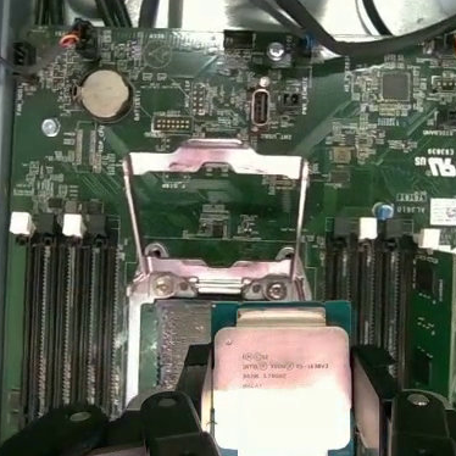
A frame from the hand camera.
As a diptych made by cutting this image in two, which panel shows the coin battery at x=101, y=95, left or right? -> left
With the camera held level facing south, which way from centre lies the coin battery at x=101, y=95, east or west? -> east
